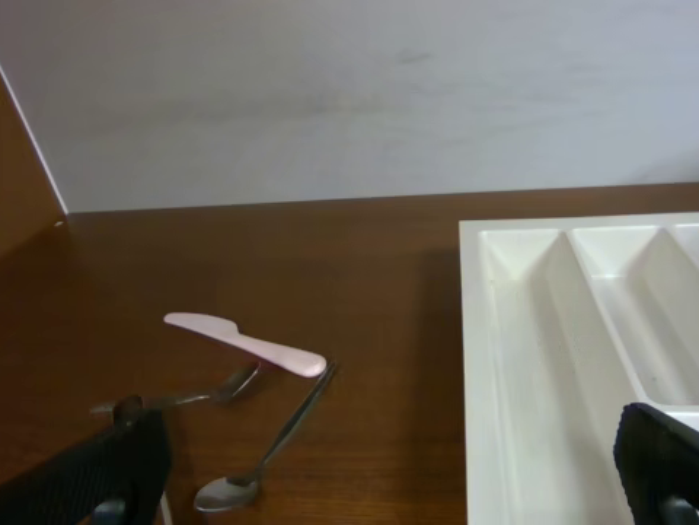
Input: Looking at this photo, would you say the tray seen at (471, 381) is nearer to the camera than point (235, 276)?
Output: yes
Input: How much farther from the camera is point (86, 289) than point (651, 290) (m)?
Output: approx. 0.148 m
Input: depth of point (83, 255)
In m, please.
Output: approx. 0.594 m
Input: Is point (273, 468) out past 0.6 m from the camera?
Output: no
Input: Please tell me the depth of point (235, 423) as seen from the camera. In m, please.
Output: approx. 0.327 m
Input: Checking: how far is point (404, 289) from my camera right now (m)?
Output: approx. 0.434 m
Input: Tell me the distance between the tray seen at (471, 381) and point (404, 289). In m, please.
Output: approx. 0.180 m
